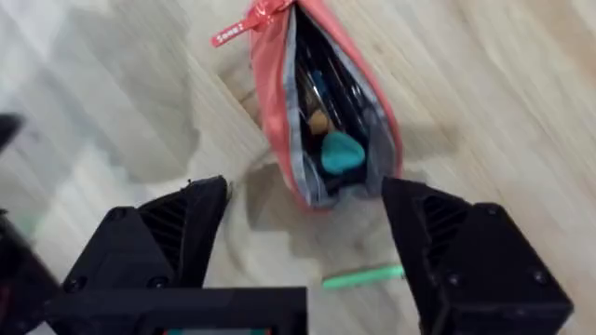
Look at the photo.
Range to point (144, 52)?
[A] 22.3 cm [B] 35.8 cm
B
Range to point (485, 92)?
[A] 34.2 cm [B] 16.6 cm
A
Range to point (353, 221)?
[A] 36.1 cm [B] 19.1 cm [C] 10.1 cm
A
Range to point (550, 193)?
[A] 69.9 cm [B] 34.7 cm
B
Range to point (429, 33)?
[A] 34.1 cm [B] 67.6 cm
A
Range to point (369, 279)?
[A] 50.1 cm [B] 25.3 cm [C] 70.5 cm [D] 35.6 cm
D
